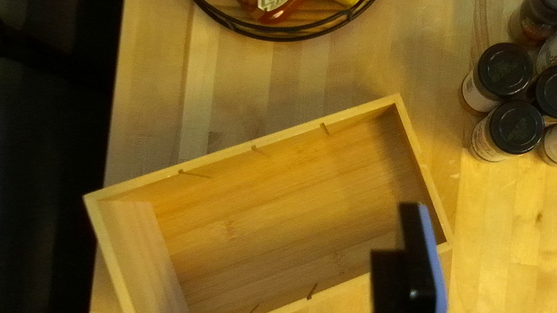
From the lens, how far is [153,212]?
0.580m

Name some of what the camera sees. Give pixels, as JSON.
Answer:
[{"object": "wire basket", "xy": [290, 33]}]

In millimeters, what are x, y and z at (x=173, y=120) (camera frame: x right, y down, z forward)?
(-105, -36, 607)

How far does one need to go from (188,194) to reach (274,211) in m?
0.086

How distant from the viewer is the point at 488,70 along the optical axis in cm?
45.8

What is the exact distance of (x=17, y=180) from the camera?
28.46 inches

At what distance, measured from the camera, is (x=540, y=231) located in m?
0.541

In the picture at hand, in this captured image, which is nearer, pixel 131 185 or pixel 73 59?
pixel 131 185

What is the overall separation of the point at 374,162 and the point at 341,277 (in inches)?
4.71

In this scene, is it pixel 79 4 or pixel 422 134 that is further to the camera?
pixel 79 4

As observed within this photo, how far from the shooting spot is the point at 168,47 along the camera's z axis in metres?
0.614

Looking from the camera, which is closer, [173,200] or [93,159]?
[173,200]

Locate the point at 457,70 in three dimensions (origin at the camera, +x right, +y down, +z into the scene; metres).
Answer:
(0.179, -0.086, 0.568)

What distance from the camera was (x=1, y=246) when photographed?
0.697m

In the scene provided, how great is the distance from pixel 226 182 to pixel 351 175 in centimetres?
12.2

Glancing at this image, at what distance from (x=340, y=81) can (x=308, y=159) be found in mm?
86

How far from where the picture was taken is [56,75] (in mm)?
789

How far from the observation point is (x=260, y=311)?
0.499 meters
